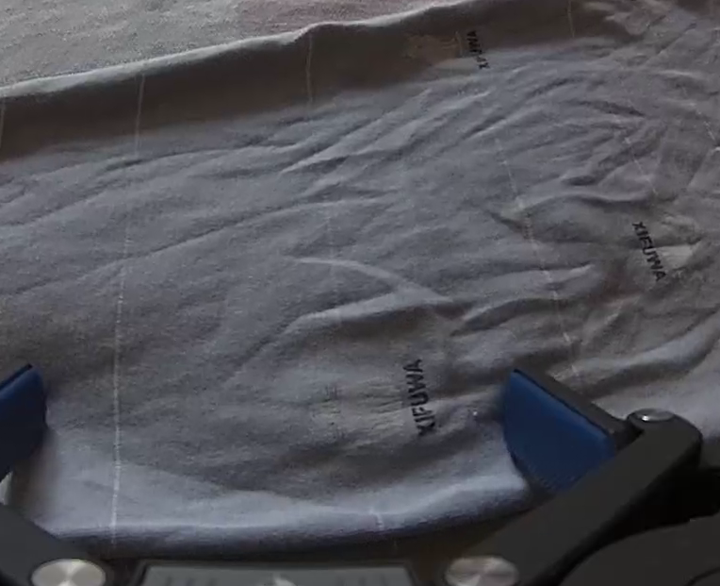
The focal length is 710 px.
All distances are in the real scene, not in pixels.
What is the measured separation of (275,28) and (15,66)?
91 mm

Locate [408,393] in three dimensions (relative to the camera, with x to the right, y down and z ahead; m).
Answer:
(0.011, 0.023, 0.157)

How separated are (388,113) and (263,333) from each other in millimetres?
83

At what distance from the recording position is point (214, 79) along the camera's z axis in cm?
19.9

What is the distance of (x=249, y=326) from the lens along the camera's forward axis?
16.1 centimetres

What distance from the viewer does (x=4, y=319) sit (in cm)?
15.1

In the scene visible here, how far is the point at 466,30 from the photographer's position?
229 millimetres

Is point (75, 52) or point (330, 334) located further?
point (75, 52)

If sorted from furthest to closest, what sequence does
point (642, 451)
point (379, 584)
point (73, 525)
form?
point (73, 525) > point (642, 451) > point (379, 584)

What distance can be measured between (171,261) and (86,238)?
0.023 m

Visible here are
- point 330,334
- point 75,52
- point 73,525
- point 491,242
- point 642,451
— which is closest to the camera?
point 642,451

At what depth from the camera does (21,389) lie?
12.7cm

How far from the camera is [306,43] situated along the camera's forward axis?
0.209 m

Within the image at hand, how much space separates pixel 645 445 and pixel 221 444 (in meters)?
0.088

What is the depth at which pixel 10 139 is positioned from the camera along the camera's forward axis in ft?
0.590

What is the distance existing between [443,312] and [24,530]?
11.7 centimetres

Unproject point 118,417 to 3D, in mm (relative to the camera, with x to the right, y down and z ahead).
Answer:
(-52, 28, 145)

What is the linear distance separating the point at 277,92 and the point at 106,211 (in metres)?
0.065

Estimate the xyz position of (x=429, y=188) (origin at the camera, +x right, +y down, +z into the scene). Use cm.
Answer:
(1.9, -2.8, 19.0)

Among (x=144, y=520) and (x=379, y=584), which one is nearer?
(x=379, y=584)

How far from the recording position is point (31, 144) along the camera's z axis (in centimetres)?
18.2

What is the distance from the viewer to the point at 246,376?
0.154m

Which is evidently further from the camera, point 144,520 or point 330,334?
point 330,334
